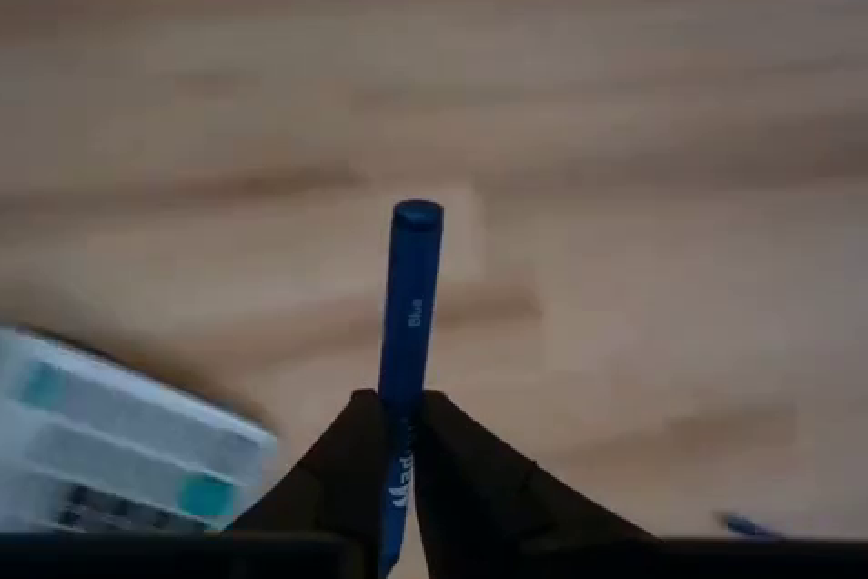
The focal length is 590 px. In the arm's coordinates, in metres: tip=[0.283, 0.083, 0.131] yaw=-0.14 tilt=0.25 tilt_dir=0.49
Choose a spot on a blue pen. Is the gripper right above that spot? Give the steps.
Blue pen: pixel (403, 337)
Spot straight below the gripper: (309, 301)
Gap right in the picture ≈ -0.004 m
Gap up in the picture ≈ 0.020 m (measured parallel to the ground, though from here the point appears below the landing spot)
Picture right, in the arm's axes = (cos(yaw), sin(yaw)) = (cos(-0.14), sin(-0.14)) = (0.990, -0.140)
Picture up, in the arm's axes = (-sin(yaw), cos(yaw)) = (0.140, 0.990)
Move = gap right × picture right + gap up × picture up = -0.004 × (0.990, -0.140) + 0.020 × (0.140, 0.990) = (-0.001, 0.020) m
Goal = tip + move = (0.283, 0.083) + (-0.001, 0.020) = (0.282, 0.103) m
Length of the move = √((-0.001)² + 0.020²) = 0.02002 m
Lined up (within 0.02 m)? 0.02002 ≥ 0.02, so no
